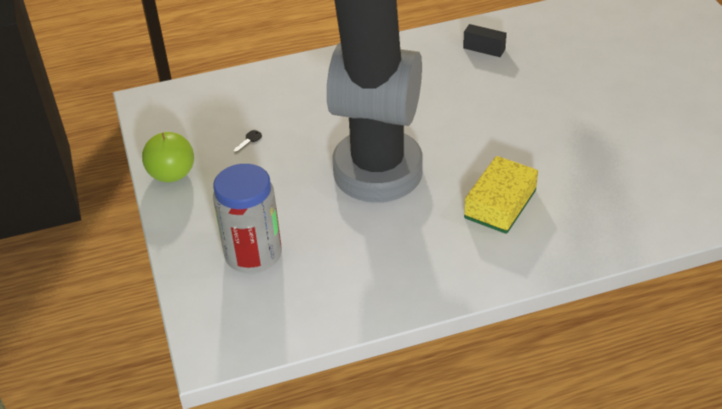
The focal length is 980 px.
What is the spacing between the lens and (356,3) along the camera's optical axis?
1.086m

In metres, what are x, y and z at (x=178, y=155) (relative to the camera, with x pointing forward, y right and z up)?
(1.315, -0.245, 0.066)

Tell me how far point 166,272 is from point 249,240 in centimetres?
13.0

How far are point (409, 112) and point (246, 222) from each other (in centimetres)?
24.8

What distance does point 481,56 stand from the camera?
1.541m

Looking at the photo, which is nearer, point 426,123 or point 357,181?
point 357,181

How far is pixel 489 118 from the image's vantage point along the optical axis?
1.430 meters

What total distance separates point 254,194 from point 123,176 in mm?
1519

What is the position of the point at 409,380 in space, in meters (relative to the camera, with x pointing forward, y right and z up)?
(2.079, 0.104, -0.373)

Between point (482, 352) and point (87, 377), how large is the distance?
0.855m

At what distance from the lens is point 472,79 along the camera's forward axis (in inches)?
59.01

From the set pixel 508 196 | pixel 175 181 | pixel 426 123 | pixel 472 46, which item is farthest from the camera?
pixel 472 46

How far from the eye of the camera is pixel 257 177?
1.166 m

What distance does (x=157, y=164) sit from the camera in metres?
1.313

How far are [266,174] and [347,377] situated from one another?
100.9cm

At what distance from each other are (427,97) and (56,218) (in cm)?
130.0

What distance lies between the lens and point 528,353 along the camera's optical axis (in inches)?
83.43

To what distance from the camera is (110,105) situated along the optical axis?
2.799m

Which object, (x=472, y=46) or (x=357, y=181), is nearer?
(x=357, y=181)

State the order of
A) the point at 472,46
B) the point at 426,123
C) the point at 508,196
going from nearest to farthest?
1. the point at 508,196
2. the point at 426,123
3. the point at 472,46

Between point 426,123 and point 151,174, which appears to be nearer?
point 151,174

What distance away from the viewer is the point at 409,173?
129.9 centimetres

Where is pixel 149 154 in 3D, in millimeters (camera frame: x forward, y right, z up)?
(1316, -284, 67)
